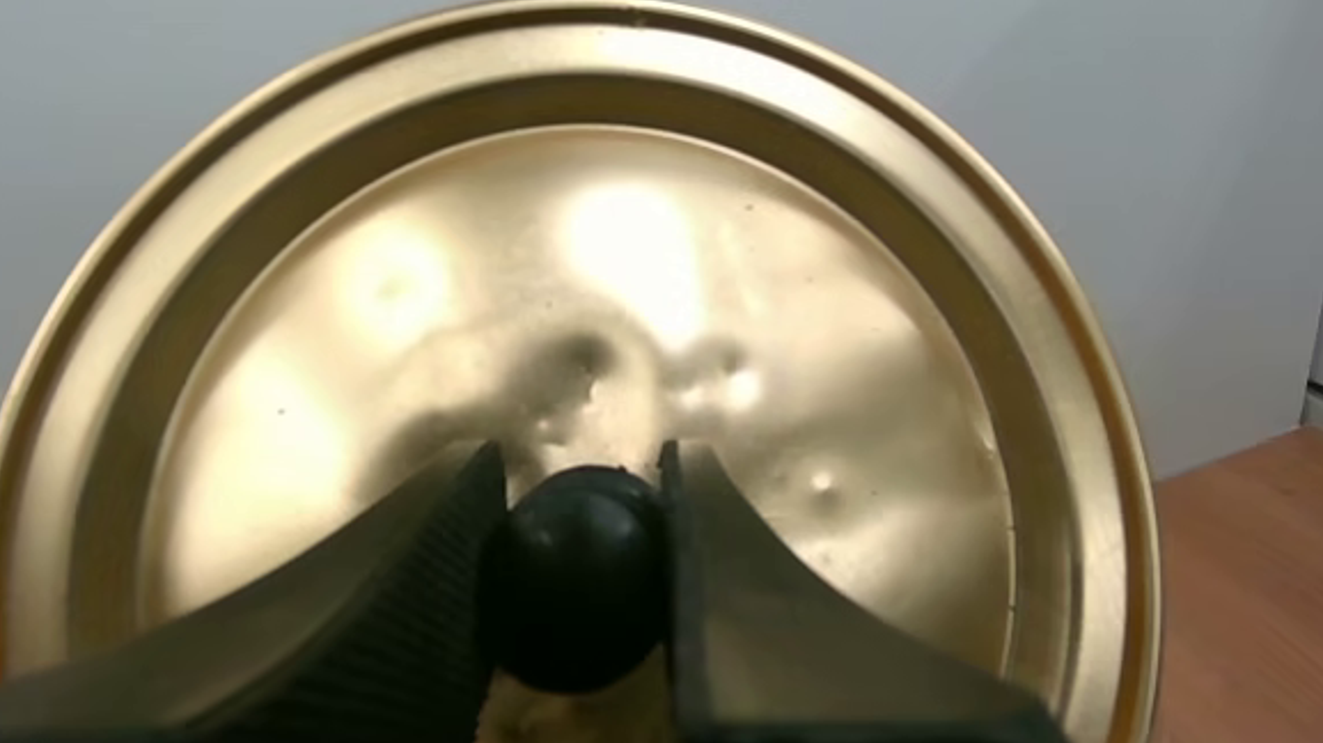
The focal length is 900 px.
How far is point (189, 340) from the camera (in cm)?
14.5
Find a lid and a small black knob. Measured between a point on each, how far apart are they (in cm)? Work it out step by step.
Lid: pixel (567, 232), depth ≈ 15.5 cm
Small black knob: pixel (574, 567), depth ≈ 11.3 cm
Offset across the image ≈ 4.4 cm
Depth offset = 15.5 - 11.3 = 4.2 cm
Total distance = sqrt(offset across the image^2 + depth offset^2) = sqrt(4.4^2 + 4.2^2) = 6.1 cm
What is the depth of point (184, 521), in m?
0.143
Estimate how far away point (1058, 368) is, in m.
0.146
